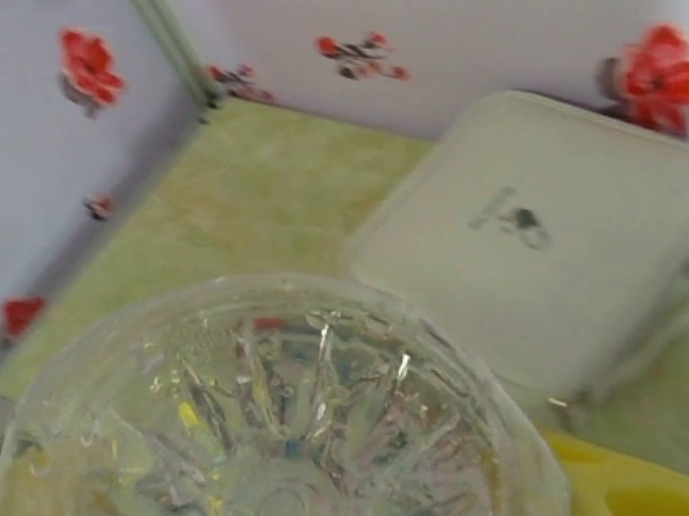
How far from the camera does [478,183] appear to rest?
576 millimetres

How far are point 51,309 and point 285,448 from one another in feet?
2.545

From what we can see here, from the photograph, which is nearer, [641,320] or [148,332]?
[148,332]

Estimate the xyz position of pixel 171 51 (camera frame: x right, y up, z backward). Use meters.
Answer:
(-0.241, 0.290, -0.878)

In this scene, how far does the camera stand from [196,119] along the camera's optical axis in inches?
37.10

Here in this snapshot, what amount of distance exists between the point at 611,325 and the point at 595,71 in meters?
0.234

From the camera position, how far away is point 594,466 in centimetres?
8.1

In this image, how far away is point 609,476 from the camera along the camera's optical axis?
7.9 cm

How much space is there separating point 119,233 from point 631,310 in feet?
1.961

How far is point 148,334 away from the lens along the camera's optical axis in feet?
0.288

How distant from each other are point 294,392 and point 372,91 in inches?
27.51

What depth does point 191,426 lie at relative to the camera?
0.085m

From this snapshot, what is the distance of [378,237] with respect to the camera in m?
0.578

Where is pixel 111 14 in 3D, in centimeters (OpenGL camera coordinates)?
(-30.0, 31.4, -79.7)

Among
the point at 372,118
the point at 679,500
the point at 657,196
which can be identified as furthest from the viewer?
the point at 372,118

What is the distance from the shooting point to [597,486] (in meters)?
0.076

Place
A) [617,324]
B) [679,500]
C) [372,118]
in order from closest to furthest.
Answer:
[679,500]
[617,324]
[372,118]

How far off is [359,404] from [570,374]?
0.406 metres

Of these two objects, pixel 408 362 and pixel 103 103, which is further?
pixel 103 103

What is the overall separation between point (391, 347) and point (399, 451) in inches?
0.55

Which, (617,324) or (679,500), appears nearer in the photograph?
(679,500)

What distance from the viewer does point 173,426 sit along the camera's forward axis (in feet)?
0.275

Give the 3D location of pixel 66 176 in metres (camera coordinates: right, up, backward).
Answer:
(-0.365, 0.106, -0.821)
